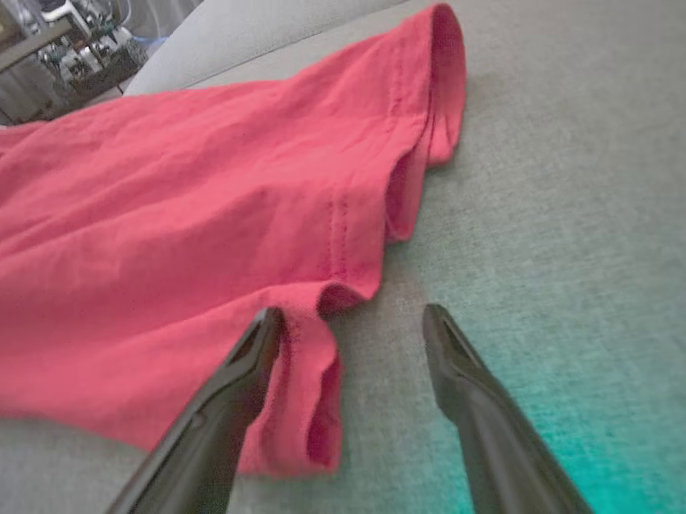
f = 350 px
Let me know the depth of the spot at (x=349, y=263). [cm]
12.1 cm
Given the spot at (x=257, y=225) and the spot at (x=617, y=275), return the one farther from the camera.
The spot at (x=257, y=225)
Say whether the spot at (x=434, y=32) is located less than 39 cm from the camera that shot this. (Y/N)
Y
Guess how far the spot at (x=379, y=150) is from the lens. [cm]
14.3 cm
